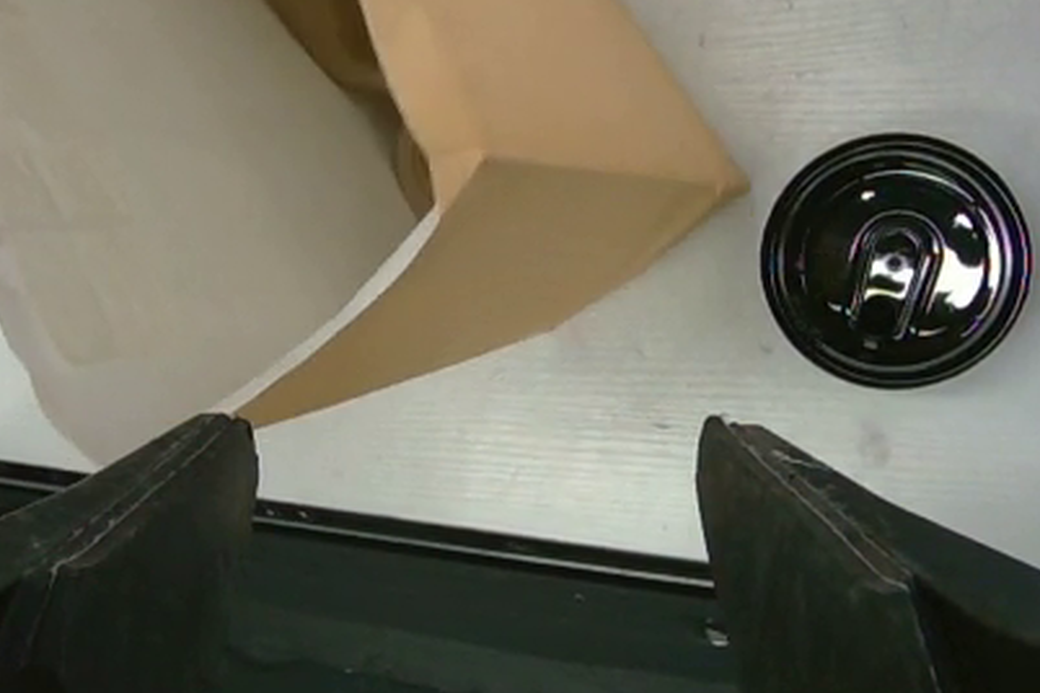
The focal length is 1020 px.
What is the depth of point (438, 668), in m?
0.49
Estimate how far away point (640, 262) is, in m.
0.42
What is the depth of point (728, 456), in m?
0.13
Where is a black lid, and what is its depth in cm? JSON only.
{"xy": [899, 252], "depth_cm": 36.0}
